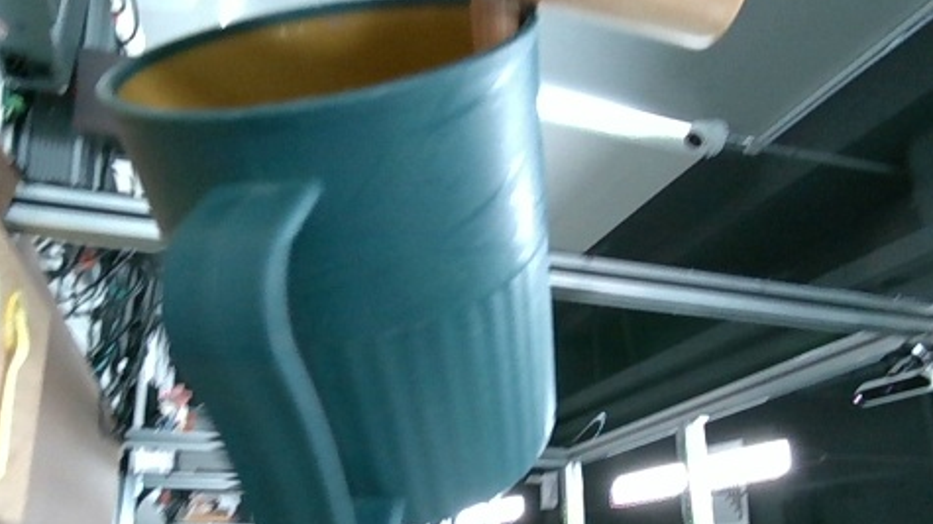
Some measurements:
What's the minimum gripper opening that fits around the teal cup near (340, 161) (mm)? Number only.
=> 74
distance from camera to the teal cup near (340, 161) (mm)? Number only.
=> 123
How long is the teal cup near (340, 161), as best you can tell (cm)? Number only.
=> 11.4
